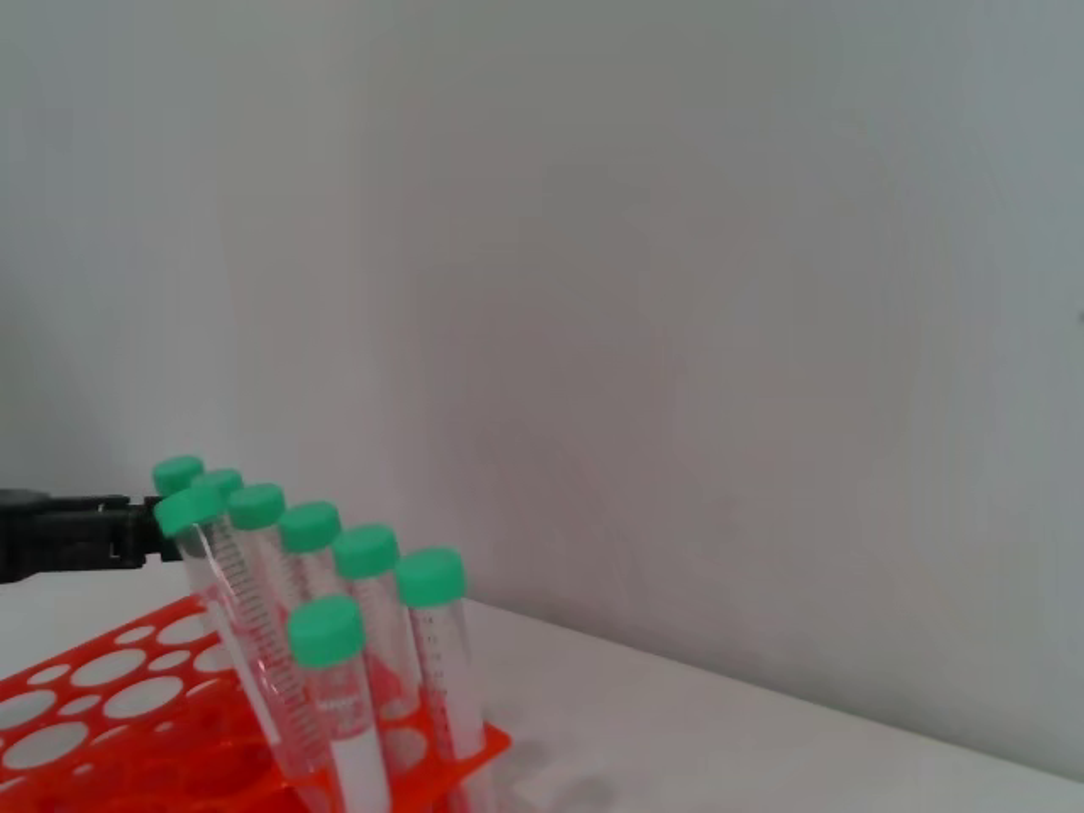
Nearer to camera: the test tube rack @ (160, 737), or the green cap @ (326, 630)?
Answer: green cap
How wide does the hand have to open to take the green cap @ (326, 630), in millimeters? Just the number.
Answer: 23
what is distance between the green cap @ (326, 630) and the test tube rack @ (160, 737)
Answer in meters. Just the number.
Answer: 0.173
